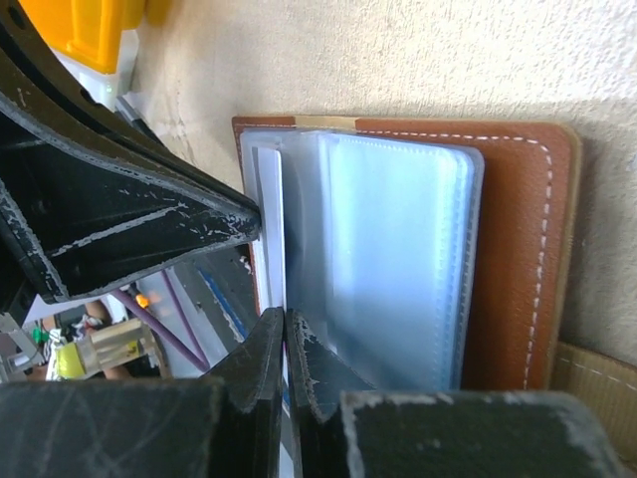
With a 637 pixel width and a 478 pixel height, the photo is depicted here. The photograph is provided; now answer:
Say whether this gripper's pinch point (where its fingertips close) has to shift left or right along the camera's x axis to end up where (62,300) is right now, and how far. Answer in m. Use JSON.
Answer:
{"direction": "left", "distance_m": 0.086}

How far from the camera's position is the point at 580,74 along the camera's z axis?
0.244 feet

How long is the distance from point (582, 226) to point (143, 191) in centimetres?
13.6

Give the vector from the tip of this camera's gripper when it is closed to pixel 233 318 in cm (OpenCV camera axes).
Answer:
(-4.7, 2.6, 14.3)

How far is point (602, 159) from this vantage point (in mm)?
76

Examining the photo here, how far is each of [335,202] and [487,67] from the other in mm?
53

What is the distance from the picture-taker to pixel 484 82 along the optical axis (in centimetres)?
9.0

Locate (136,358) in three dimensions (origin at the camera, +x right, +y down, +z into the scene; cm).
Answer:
(-33.3, 21.8, 76.7)

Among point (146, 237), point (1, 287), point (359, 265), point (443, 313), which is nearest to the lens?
point (443, 313)

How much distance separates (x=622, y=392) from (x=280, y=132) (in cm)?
12.4

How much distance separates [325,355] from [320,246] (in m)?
0.049

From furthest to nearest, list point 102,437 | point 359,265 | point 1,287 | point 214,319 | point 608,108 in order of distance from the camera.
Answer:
1. point 214,319
2. point 1,287
3. point 359,265
4. point 608,108
5. point 102,437

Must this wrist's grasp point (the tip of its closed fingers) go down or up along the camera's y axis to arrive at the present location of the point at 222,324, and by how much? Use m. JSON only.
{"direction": "down", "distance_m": 0.035}

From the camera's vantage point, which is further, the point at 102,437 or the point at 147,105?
the point at 147,105

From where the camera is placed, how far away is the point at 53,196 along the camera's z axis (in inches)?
5.83

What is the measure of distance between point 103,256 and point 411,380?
0.413ft

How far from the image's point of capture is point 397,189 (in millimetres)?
100

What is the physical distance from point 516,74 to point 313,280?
88 mm

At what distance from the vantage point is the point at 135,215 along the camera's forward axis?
0.526 feet

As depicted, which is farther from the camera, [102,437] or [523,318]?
[523,318]

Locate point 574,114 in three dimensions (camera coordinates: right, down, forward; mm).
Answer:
(44, -22, 77)

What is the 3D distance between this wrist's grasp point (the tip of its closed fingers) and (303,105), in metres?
0.075

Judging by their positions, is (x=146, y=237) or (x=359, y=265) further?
(x=146, y=237)

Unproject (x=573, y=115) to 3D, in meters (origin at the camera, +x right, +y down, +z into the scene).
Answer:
(0.044, -0.021, 0.077)

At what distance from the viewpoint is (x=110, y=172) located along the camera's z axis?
14.8 centimetres

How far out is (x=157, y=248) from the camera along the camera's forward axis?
172 millimetres

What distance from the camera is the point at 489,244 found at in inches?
3.61
